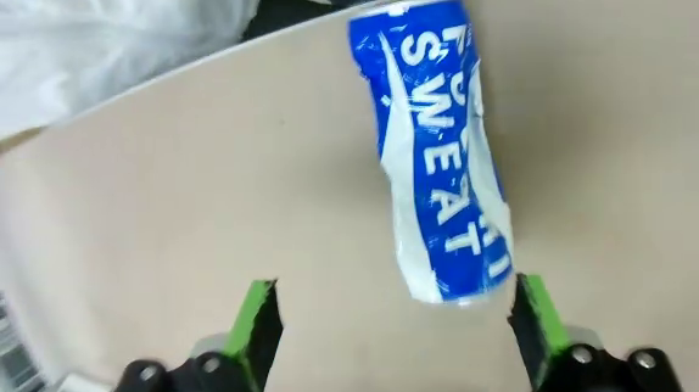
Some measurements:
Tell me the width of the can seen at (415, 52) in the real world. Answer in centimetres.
approximately 4.6 centimetres

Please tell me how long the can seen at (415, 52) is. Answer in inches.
approximately 5.1 inches

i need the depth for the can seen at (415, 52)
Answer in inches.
approximately 6.6 inches

